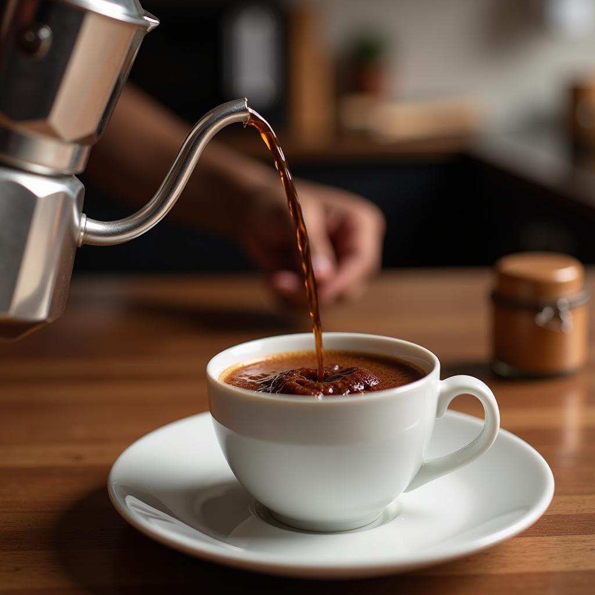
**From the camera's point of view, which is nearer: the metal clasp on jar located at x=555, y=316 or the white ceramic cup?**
The white ceramic cup

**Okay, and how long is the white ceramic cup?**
0.108 metres

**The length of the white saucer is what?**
0.170 metres

